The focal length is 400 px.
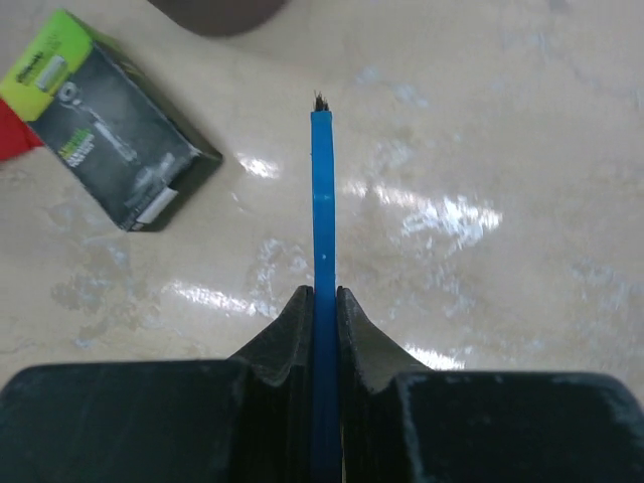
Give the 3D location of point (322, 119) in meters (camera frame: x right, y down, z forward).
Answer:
(-0.003, -0.047, 0.145)

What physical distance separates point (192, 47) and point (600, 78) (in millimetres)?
359

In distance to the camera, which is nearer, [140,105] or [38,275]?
[140,105]

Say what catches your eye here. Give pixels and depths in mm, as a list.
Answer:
- box [111, 131]: 335 mm

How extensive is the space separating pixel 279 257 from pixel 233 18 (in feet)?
0.691

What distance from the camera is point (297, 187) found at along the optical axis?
36.3 centimetres

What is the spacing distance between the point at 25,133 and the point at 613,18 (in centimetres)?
54.9

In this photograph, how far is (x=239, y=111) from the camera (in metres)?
0.369

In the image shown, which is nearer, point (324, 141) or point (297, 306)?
point (297, 306)

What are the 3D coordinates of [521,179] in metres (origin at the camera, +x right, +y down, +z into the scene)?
(0.161, -0.057, 0.332)

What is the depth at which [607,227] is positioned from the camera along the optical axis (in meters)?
0.322

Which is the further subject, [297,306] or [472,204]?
[472,204]

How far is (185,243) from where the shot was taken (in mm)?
383

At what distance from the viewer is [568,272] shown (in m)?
0.329

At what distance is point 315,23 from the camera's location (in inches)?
13.94

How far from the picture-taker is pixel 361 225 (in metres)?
0.355

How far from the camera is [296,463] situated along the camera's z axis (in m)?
0.066

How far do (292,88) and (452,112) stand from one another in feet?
0.472
